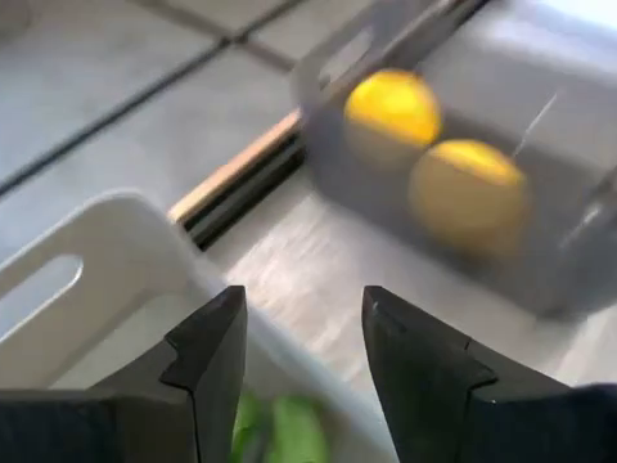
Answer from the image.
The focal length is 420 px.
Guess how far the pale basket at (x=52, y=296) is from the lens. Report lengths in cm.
About 18.0 centimeters.
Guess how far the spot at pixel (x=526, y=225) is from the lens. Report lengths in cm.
About 18.9 centimeters.
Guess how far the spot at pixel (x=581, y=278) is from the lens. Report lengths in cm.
About 19.3 centimeters.
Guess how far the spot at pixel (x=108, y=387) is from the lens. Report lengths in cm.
About 5.4 centimeters.
